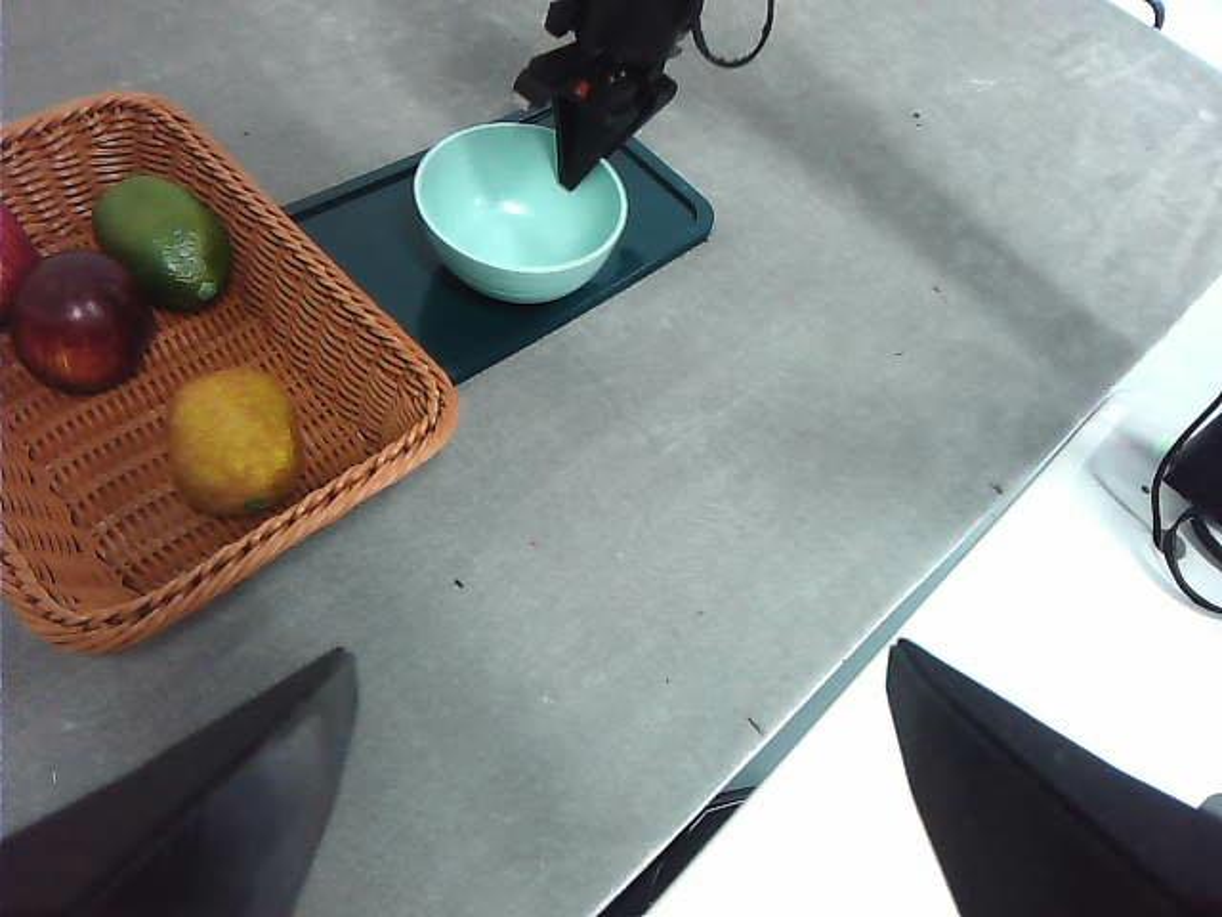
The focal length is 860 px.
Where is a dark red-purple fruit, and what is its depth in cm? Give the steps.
Pixel: (79, 319)
Opposite edges: (52, 384), (106, 256)
Size in pixels = √((106 − 52)² + (384 − 256)²) = 139 px
Physical size ≈ 6.6 cm
Depth = focal length × physical size ÷ size in pixels = 860 × 6.6 ÷ 139 = 40.8 cm
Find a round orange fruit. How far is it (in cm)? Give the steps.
Pixel: (231, 440)
Opposite edges: (219, 371), (245, 511)
Size in pixels = √((245 − 219)² + (511 − 371)²) = 142 px
Physical size ≈ 6.6 cm
Depth = focal length × physical size ÷ size in pixels = 860 × 6.6 ÷ 142 = 40.0 cm
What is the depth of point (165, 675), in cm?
38.0
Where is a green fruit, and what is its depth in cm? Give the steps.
Pixel: (163, 239)
Opposite edges: (118, 183), (215, 297)
Size in pixels = √((215 − 118)² + (297 − 183)²) = 150 px
Physical size ≈ 7.3 cm
Depth = focal length × physical size ÷ size in pixels = 860 × 7.3 ÷ 150 = 41.9 cm
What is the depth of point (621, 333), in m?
0.534
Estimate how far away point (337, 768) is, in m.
0.114
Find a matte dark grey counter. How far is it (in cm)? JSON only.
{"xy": [766, 440], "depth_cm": 50.8}
